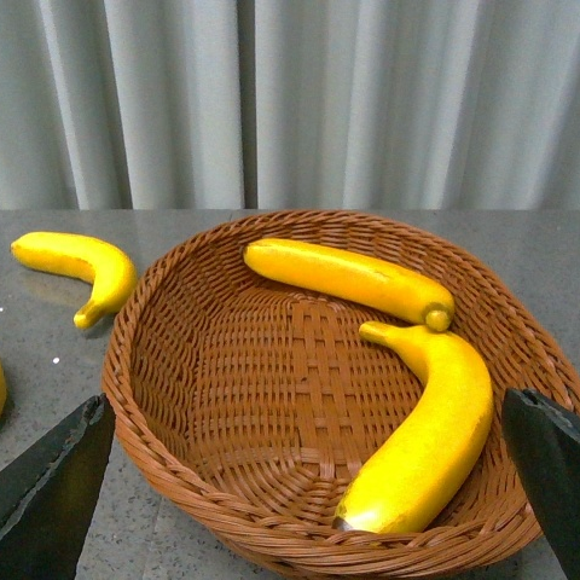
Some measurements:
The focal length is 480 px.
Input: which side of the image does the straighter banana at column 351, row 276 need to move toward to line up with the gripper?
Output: left
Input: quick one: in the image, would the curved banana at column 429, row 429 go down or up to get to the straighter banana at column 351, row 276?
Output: up
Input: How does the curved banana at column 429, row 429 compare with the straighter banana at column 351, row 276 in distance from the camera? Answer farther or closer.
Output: closer
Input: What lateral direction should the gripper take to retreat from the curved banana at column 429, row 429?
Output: left
